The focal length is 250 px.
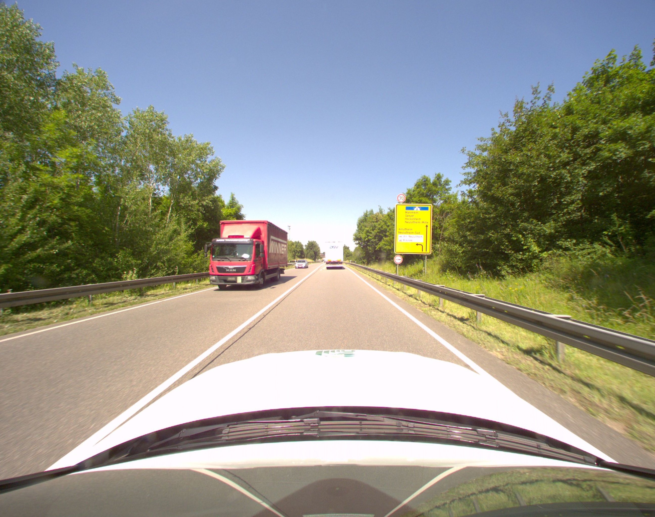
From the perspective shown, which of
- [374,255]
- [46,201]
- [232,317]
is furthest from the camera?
[374,255]

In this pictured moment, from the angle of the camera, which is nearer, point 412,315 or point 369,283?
point 412,315

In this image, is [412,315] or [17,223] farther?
[17,223]

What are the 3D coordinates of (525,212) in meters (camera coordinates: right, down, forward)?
(8.19, -1.86, 10.37)

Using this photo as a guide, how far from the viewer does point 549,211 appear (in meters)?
9.47

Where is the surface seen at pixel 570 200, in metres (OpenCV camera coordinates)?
(8.67, -2.02, 8.90)

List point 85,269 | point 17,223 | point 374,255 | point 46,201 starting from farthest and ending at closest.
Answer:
1. point 374,255
2. point 85,269
3. point 46,201
4. point 17,223

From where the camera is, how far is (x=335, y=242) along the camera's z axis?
34.4 meters

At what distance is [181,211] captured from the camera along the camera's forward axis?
21982mm

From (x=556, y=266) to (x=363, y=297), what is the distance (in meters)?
6.57

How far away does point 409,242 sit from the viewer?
16945mm

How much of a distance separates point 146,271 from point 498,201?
19873 mm

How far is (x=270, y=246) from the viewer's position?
1433 cm

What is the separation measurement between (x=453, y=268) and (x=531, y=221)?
642cm

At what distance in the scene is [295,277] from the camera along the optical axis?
20.8 m

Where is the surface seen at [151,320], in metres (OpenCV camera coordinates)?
(-4.41, 1.55, 6.00)

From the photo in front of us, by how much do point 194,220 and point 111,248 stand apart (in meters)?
9.36

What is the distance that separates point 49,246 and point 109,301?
11.3 feet

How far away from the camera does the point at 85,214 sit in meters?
9.81

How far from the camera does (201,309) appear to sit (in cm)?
749

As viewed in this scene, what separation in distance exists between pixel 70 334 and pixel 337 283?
11575mm

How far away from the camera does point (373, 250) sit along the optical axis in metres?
44.6

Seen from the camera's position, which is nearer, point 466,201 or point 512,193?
point 512,193
